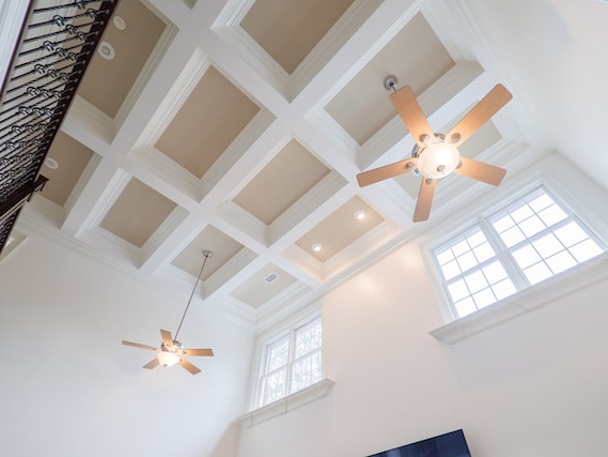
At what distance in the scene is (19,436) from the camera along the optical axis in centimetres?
400

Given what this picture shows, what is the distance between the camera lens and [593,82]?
2567mm

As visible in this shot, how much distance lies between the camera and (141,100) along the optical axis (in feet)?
12.5

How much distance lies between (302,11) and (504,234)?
335 centimetres

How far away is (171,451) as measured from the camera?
192 inches

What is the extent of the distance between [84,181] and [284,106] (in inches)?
123

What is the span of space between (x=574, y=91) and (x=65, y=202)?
647 cm

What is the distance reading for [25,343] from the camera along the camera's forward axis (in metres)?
4.47

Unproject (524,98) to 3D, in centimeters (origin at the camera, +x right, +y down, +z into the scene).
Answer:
(247, -145, 374)

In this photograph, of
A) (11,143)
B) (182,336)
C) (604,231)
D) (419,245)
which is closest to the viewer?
(11,143)

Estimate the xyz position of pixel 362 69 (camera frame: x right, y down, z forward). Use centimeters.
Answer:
(65, -175, 375)

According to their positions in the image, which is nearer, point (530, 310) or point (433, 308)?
point (530, 310)

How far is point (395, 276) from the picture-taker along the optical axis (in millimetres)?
4881

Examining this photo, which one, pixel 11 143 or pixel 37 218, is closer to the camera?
pixel 11 143

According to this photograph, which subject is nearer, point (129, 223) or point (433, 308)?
point (433, 308)

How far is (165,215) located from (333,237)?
269cm

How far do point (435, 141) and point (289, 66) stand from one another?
2.04 meters

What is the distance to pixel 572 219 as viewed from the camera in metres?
3.48

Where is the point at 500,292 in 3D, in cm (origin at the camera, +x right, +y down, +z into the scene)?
(216, 70, 367)

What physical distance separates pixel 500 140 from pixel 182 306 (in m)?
5.63

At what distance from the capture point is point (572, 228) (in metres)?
3.44

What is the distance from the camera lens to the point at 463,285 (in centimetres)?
408

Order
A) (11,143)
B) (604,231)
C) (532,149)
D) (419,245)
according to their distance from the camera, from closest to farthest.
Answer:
1. (11,143)
2. (604,231)
3. (532,149)
4. (419,245)
